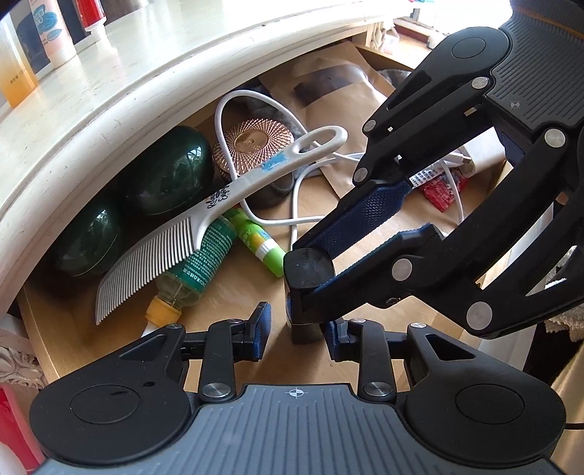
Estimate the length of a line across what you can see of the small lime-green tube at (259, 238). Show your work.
Physical span ≈ 1.6 cm
Edges: (249, 249), (266, 232)
Span in the image = √((266 - 249)² + (249 - 232)²) = 24 px
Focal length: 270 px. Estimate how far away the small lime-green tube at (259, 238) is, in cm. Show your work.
Depth = focal length · physical span / span in the image = 270 · 1.6 / 24 = 18.0 cm
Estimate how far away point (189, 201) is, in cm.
19.2
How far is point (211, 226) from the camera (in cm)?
17.5
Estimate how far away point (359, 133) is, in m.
0.228
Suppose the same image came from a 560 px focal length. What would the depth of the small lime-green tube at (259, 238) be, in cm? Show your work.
Depth = focal length · physical span / span in the image = 560 · 1.6 / 24 = 37.3 cm
